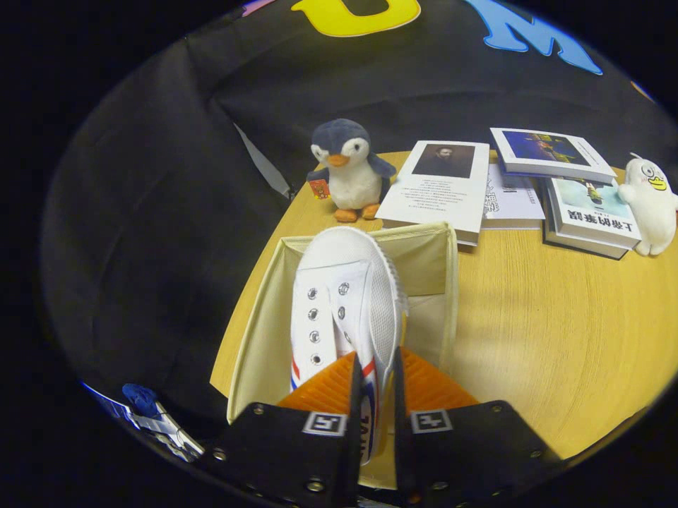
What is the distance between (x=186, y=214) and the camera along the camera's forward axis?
0.65 meters

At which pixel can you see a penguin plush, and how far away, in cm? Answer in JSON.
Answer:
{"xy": [347, 169], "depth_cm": 39.4}

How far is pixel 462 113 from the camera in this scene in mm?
463

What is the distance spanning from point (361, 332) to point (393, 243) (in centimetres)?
11.7

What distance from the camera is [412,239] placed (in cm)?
20.6

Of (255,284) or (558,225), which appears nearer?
(558,225)

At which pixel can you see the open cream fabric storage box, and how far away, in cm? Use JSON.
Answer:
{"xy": [258, 332], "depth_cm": 22.9}

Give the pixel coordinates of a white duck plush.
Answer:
[652, 204]

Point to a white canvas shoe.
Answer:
(342,304)

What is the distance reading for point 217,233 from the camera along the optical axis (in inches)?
29.96

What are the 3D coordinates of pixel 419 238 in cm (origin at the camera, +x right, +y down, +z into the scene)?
(7.3, -1.6, 20.3)

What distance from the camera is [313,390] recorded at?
3.59 inches

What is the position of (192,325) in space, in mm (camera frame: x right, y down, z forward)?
(-534, 276, 667)

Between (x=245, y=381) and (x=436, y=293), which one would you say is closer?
(x=245, y=381)

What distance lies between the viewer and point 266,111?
66.1 cm

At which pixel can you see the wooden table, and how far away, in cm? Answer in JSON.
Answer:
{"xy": [554, 339], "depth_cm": 19.3}

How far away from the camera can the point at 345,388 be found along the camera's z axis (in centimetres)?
9.3

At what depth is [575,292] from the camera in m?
0.20

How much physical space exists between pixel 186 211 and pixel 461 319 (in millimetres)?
830

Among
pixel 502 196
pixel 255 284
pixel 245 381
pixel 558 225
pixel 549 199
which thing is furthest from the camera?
pixel 255 284

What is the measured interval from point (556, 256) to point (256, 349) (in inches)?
17.72

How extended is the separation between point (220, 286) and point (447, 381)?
0.85 m
